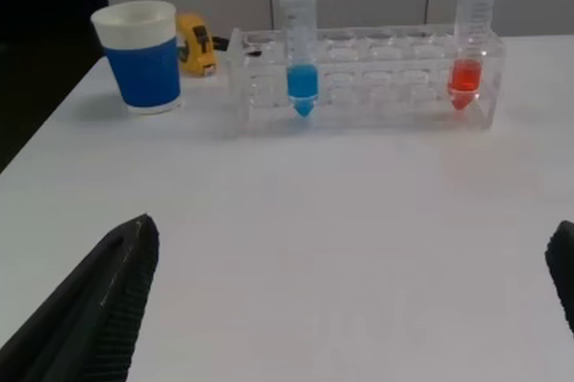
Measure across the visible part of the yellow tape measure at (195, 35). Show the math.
True span ≈ 6.6 cm
Opposite edges: (194, 12), (197, 73)
Span in pixels = √((197 - 194)² + (73 - 12)²) = 61 px
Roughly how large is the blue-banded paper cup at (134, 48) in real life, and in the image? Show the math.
True span ≈ 10.6 cm
Opposite edges: (132, 2), (139, 113)
Span in pixels = √((139 - 132)² + (113 - 2)²) = 111 px
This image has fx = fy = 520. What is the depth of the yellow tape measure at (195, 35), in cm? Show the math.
Distance from the camera = focal length × true span / span in pixels = 520 × 6.6 / 61 = 56.3 cm
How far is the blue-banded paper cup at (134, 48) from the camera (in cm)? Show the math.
Distance from the camera = focal length × true span / span in pixels = 520 × 10.6 / 111 = 49.7 cm
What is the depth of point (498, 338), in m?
0.283
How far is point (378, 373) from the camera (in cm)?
26.7
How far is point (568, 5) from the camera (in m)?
1.074
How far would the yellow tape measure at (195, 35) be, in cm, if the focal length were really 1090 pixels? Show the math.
Distance from the camera = focal length × true span / span in pixels = 1090 × 6.6 / 61 = 117.9 cm
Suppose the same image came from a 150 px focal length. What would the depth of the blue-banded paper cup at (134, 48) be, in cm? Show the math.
Distance from the camera = focal length × true span / span in pixels = 150 × 10.6 / 111 = 14.3 cm
